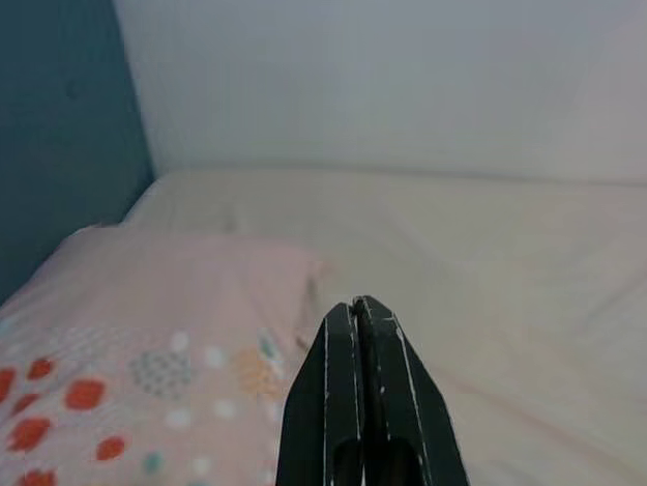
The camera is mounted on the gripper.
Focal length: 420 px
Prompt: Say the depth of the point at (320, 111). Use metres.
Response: 0.886 metres

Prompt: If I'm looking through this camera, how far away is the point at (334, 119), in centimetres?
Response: 89.6 centimetres

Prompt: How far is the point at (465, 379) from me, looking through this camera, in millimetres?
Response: 544 millimetres

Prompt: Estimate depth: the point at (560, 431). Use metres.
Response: 0.495 metres

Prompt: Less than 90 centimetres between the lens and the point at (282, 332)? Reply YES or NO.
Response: YES

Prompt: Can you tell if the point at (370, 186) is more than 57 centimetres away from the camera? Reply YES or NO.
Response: YES

